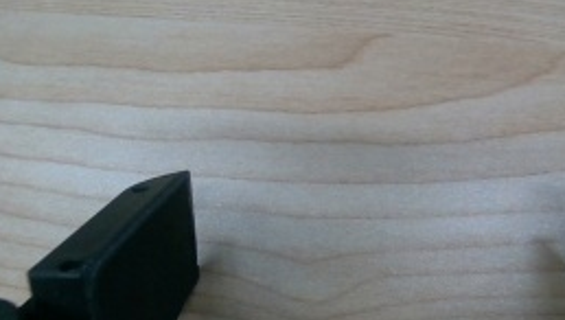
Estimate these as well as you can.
Which lies at a shorter distance from the camera: the spot at column 33, row 80 or the spot at column 180, row 277? Reply in plain English.
It looks like the spot at column 180, row 277 is nearer.
Would you say the spot at column 235, row 49 lies more than 0.2m from where the camera is?
No
Work out how far the spot at column 7, row 246 is from the camera's viewpoint. Give it in m. Reply in plain English.
0.116m, roughly.
Could you estimate how far the spot at column 110, row 132 is from the camera in m? Reply in plain English.
Close to 0.128m.
Estimate the true distance between the spot at column 7, row 246 and the spot at column 33, row 80. Give it in m. Reply in plain English.
The distance is about 0.048m.
What's the z-distance of the spot at column 73, row 158 from the camera in m? Reply in plain English.
The depth is 0.125m.
Is the gap between the camera and the spot at column 347, row 169 smaller than 0.05m?
No
